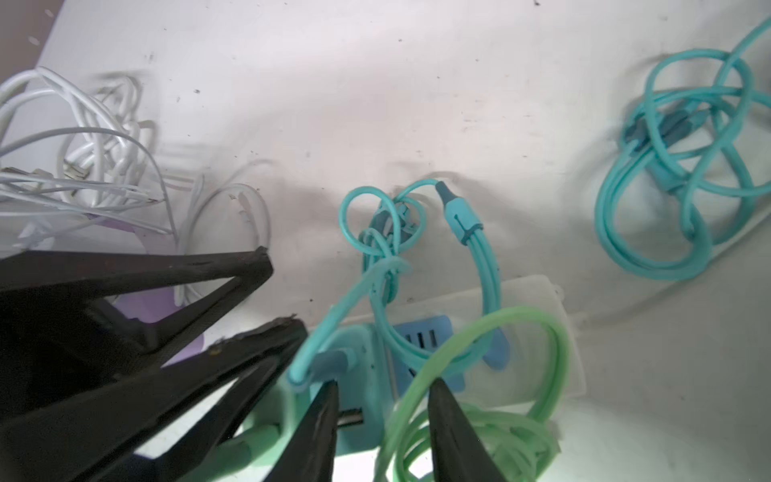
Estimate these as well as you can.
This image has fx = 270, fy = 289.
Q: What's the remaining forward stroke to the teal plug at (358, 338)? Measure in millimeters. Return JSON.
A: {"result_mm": 15}
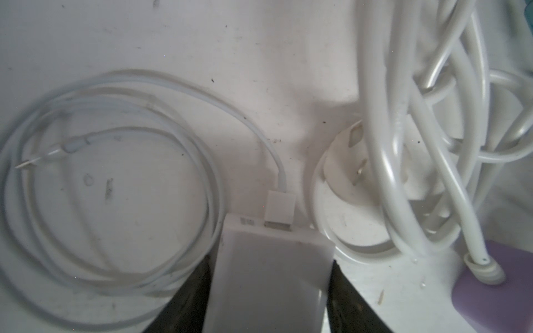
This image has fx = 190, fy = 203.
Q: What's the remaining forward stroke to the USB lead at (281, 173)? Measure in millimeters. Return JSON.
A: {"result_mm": 29}
